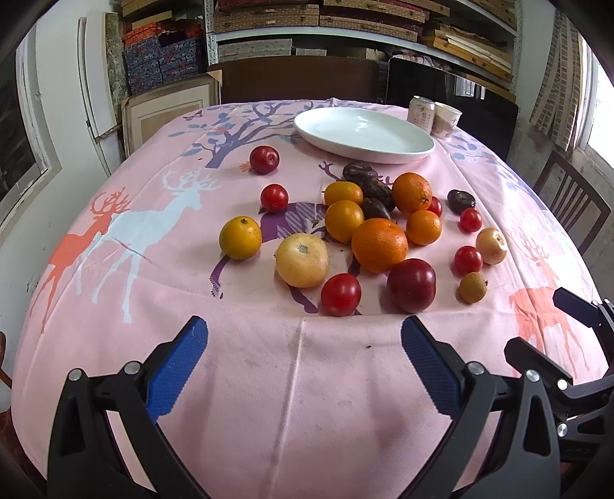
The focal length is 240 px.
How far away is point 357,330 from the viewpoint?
6.13 inches

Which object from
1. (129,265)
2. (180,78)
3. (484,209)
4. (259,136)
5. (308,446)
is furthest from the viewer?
(180,78)

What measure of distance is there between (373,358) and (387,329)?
0.024 meters

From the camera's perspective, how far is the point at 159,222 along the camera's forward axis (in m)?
0.232

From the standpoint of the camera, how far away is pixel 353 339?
0.499ft

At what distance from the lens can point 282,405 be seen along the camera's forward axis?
0.124 meters

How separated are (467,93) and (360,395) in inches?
123.53

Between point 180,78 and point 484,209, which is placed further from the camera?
point 180,78

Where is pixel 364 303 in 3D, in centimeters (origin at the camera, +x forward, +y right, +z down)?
(17.6, 4.7, 3.9)

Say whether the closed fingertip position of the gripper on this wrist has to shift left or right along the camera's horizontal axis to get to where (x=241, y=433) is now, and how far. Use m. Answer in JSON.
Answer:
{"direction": "left", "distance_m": 0.037}

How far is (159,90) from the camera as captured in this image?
87.8 cm

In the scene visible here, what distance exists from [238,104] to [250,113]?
95 mm

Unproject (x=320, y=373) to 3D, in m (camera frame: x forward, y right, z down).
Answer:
(0.139, 0.011, 0.078)

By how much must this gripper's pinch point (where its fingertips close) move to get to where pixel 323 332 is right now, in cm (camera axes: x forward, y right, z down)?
(2.5, 1.4, 2.0)

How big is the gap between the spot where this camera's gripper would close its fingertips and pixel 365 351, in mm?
56

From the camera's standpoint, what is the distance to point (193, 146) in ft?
1.227

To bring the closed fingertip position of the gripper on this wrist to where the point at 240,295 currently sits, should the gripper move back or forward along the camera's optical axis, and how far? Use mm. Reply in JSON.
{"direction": "forward", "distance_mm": 49}

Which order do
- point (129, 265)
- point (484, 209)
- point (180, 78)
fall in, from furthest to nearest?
point (180, 78) > point (484, 209) > point (129, 265)

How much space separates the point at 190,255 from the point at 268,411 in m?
0.152

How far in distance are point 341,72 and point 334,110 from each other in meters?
0.796

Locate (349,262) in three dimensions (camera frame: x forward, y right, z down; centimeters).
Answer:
(20.4, 4.0, 0.8)

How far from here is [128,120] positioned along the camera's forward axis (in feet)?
3.036

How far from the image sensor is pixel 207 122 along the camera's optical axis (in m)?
0.474

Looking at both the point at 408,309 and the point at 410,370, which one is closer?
the point at 410,370

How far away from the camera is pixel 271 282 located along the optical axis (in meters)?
0.189

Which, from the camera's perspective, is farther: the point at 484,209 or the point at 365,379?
the point at 484,209

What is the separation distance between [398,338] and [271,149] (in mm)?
261
